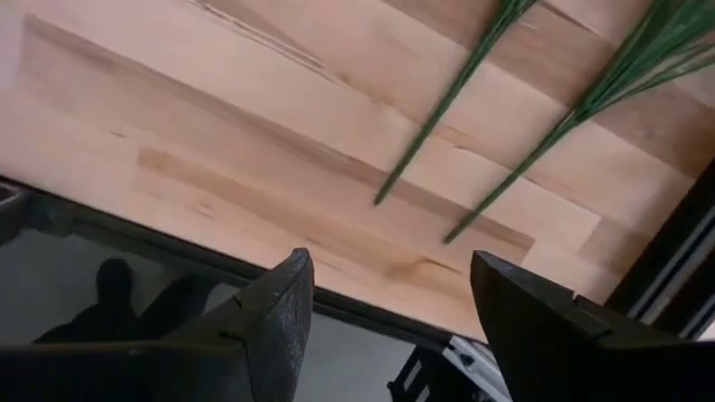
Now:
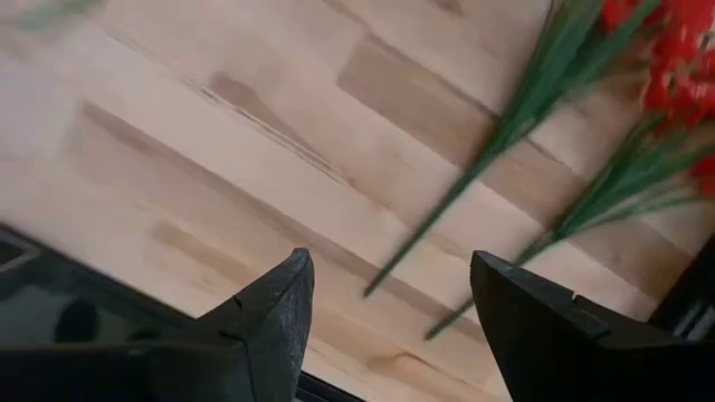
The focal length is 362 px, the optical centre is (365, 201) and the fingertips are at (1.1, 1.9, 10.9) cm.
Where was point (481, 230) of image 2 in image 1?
[495, 118]
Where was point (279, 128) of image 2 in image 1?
[255, 24]
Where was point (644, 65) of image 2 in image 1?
out of view
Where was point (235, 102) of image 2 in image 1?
out of view
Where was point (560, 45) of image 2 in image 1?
out of view
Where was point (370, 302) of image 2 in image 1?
[382, 210]
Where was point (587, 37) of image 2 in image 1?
out of view
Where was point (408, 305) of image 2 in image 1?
[423, 209]
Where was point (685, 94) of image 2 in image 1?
out of view
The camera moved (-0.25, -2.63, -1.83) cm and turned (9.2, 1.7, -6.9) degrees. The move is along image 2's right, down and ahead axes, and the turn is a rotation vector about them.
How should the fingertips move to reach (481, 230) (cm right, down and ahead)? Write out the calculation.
In image 1: (495, 118)
Lens distortion: small
Without the rotation = (495, 118) rotated by (-9.2, -1.7, 6.9) degrees = (486, 193)
Parallax in y = 193 − 230 = -37 px
Pixels from centre = 193 − 201 = -8 px
Depth = (focal length × move down − pixels from centre × move ahead) / parallax = (362 × (-2.63) − (-8) × (-1.83)) / (-37) = (-952.06 − 14.64) / (-37) = -966.7 / (-37) = 26.1 cm
Right of the camera = (x − centre x) × depth / focal length = (481 − 365) × 26.1 / 362 = 8.4 cm
Down from the camera = (y − centre y) × depth / focal length = (230 − 201) × 26.1 / 362 = 2.1 cm
Offset = (right, down, depth) − fingertips = (8.4, 2.1, 26.1) − (1.1, 1.9, 10.9) = (7.3, 0.2, 15.2) cm
Would closing now pinch that exact spot? no
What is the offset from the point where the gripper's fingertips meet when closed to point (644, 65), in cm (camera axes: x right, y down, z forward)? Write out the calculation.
In image 1: out of view, so can't triangulate
Depth ≈ 23.3 cm
Right of the camera ≈ 18.2 cm
Down from the camera ≈ -8.9 cm
Offset = (right, down, depth) − fingertips = (18.2, -8.9, 23.3) − (1.1, 1.9, 10.9) = (17.1, -10.8, 12.4) cm
Would closing now pinch that exact spot? no
